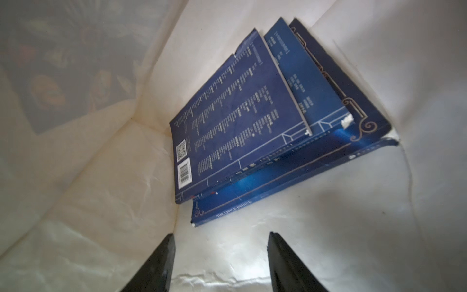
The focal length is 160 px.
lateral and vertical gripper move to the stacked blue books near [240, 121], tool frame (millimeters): right by 15, up by 32
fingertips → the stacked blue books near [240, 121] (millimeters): 114
